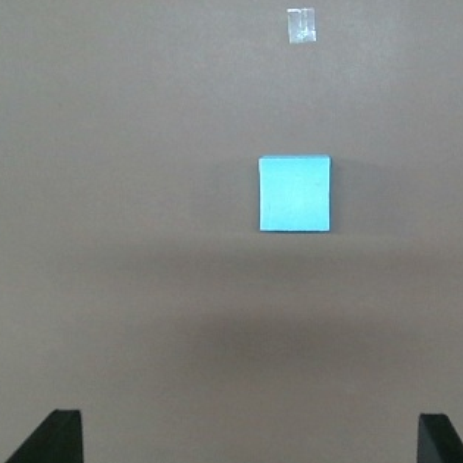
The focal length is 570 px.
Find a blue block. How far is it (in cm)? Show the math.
Pixel: (294, 181)
Edge pixels: (294, 156), (294, 231)
Size in pixels = 231 − 156 = 75 px
Actual size ≈ 6.5 cm
Depth = focal length × actual size ÷ size in pixels = 570 × 6.5 ÷ 75 = 49.4 cm
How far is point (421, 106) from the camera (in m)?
0.53
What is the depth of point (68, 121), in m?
0.53
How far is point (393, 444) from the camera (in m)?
0.57
